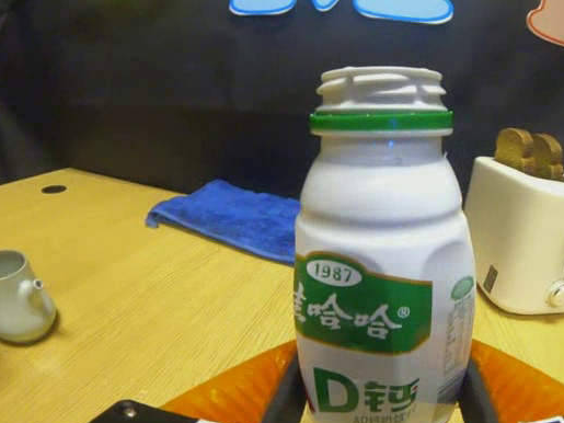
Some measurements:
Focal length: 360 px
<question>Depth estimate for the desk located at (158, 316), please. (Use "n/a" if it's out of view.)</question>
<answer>30.2cm</answer>
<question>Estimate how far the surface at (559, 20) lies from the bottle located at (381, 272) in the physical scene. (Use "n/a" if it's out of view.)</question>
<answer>59.5cm</answer>
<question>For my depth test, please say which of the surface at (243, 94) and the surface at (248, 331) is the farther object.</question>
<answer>the surface at (243, 94)</answer>
